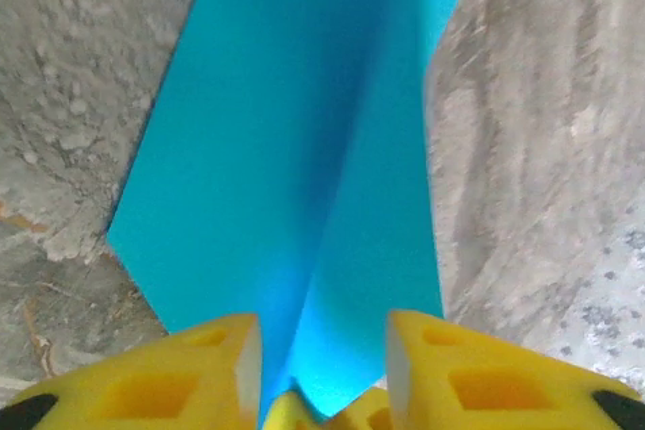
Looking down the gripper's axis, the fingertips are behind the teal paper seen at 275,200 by 2.6 inches.
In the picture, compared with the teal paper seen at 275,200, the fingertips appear lower.
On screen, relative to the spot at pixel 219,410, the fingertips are higher.
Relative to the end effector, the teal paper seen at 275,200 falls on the left.
